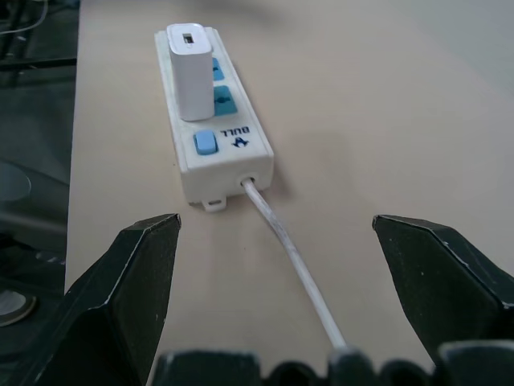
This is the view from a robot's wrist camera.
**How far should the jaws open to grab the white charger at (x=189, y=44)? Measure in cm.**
2.2

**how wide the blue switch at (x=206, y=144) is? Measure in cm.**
1.2

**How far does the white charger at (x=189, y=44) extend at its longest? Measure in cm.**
5.6

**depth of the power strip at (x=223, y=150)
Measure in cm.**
18.7

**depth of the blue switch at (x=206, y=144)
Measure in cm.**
18.5

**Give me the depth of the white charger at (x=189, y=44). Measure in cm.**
17.6

